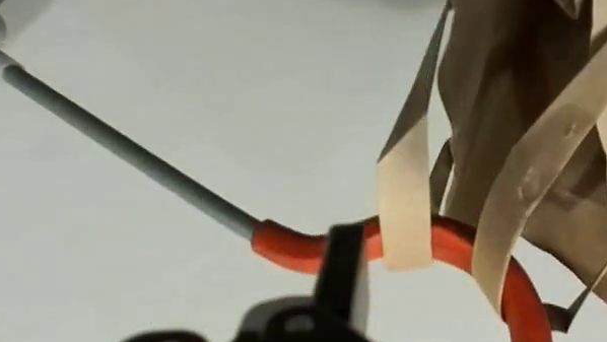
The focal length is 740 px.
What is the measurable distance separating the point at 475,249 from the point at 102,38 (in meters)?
0.386

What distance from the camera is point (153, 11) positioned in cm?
57.6

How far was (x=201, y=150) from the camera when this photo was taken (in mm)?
575

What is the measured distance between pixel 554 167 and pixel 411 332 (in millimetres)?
403

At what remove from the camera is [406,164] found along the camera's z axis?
0.251 m

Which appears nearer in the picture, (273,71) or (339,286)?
(339,286)

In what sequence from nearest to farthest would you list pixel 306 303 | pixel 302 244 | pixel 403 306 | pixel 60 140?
1. pixel 306 303
2. pixel 302 244
3. pixel 60 140
4. pixel 403 306

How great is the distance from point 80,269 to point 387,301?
23.3 centimetres

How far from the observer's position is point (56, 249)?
1.747 feet

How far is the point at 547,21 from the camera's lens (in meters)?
0.249

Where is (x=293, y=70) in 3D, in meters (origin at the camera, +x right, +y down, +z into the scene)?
(-0.006, -0.081, 0.612)

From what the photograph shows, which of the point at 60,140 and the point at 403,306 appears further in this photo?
the point at 403,306

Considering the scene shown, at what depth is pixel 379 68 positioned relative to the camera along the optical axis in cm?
64.1

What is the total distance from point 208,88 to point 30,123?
12.2 cm

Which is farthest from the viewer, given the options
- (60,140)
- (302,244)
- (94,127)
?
(60,140)

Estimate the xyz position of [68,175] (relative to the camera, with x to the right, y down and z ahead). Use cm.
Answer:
(-15.6, 0.3, 54.0)

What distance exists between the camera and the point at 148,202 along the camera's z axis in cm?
55.6

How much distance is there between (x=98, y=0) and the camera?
1.843ft

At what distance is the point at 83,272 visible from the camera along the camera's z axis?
1.758ft

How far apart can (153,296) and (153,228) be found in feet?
0.157

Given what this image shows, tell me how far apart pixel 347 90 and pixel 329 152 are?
56mm

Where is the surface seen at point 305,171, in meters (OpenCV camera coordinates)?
(0.002, 0.000, 0.602)

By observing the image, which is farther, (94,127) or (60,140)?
(60,140)
